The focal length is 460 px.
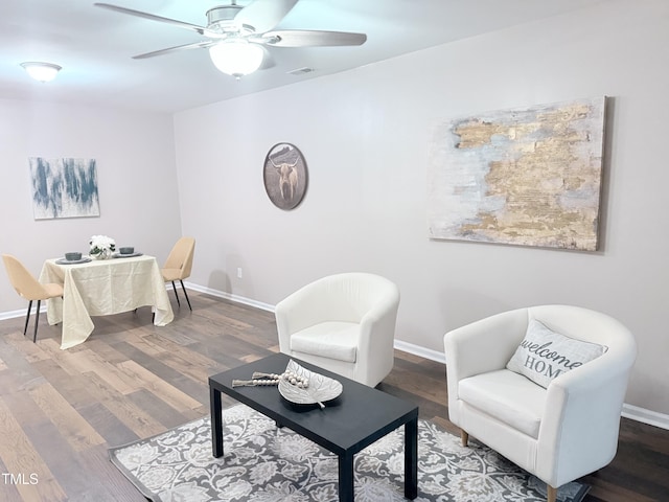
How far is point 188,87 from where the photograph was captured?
4.43 meters

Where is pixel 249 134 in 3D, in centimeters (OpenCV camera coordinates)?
(-95, -130, 507)

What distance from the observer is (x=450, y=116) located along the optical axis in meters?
3.30

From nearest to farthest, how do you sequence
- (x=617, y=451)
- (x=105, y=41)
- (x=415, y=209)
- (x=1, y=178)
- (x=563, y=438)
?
(x=563, y=438) → (x=617, y=451) → (x=105, y=41) → (x=415, y=209) → (x=1, y=178)

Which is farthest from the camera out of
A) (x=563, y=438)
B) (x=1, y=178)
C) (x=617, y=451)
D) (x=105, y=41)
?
(x=1, y=178)

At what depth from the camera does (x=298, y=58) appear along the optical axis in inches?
139

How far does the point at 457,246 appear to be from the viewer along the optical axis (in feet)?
11.1

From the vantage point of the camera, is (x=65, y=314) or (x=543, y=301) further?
(x=65, y=314)

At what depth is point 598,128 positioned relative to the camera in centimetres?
261

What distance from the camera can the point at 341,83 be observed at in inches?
159

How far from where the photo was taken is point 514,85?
2.97 metres

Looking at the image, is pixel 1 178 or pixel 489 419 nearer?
pixel 489 419

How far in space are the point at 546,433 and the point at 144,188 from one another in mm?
5517

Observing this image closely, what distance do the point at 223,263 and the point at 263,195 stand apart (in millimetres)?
1243

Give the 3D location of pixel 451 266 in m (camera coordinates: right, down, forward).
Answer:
(0.88, 0.11, 3.44)

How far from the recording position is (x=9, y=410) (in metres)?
2.87

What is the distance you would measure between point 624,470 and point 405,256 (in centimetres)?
201

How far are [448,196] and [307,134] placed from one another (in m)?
1.71

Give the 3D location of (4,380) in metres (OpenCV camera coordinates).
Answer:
(-2.41, 0.94, 3.32)

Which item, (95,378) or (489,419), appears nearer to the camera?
(489,419)

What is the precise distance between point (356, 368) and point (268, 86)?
120 inches

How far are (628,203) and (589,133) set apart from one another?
1.51 feet

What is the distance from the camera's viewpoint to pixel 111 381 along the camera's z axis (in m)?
3.30
